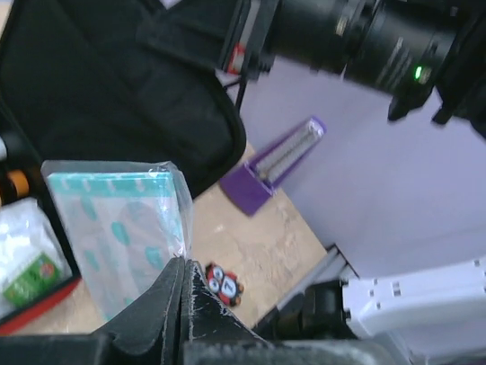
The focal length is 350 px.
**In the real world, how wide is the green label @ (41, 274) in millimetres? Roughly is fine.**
roughly 31 mm

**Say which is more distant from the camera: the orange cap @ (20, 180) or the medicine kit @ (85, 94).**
the orange cap

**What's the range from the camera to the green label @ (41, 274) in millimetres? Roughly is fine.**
roughly 370 mm

